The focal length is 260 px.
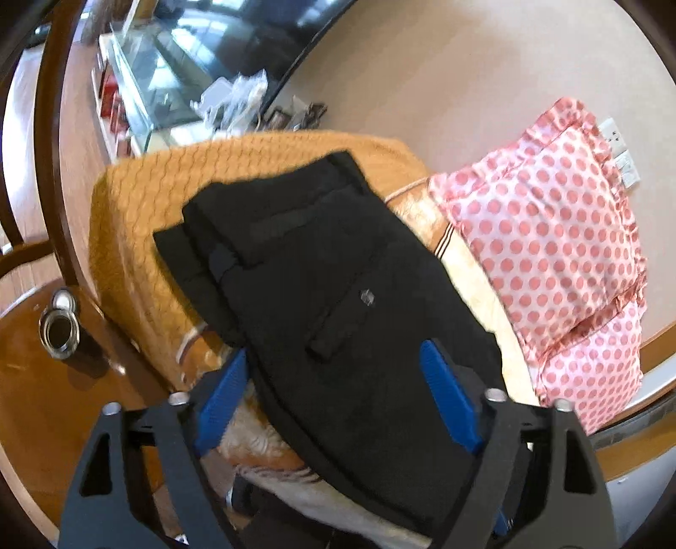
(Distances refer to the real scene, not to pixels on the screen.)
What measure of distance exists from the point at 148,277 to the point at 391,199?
0.30 m

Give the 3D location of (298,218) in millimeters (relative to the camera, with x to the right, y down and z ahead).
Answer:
(-25, -37, 164)

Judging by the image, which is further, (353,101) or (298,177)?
(353,101)

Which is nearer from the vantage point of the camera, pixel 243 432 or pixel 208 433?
pixel 208 433

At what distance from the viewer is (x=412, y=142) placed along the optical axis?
565 mm

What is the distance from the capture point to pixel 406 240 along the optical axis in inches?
9.33

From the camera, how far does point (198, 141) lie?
20.70 inches

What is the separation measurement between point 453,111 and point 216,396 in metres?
0.67

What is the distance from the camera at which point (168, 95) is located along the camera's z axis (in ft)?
1.76

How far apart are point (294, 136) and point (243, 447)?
0.945 feet

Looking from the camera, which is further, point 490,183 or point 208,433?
point 490,183

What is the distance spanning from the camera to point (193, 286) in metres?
0.12

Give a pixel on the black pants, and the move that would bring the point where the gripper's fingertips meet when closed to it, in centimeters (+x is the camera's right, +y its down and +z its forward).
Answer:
(321, 287), offset (-0.9, -2.8, 2.2)

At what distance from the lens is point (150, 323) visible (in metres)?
0.17

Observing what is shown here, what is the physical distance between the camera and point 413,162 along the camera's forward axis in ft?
1.59

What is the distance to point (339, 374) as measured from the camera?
13.5 cm

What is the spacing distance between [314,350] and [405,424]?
7.5 centimetres

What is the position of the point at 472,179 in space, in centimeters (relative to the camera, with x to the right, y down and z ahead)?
(28.0, -19.8, 46.1)
